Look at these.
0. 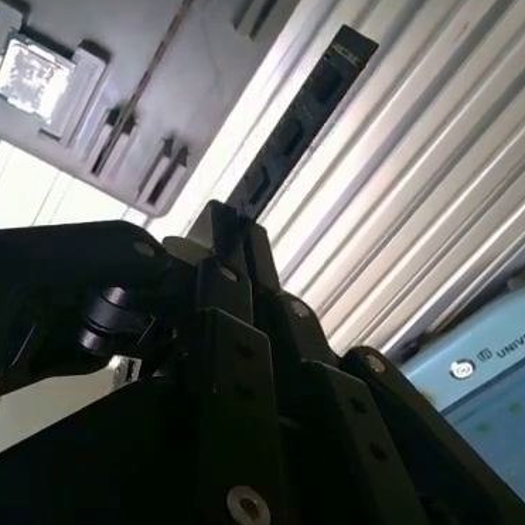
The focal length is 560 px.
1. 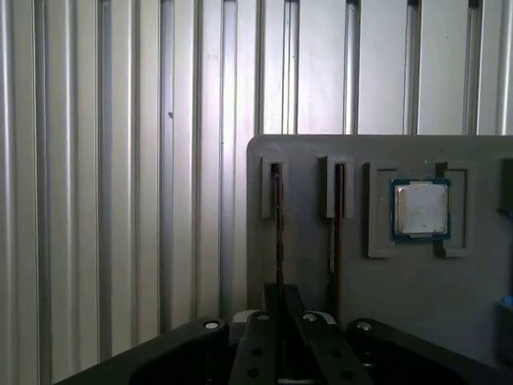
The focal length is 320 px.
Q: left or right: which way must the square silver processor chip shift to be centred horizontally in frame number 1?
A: Left.
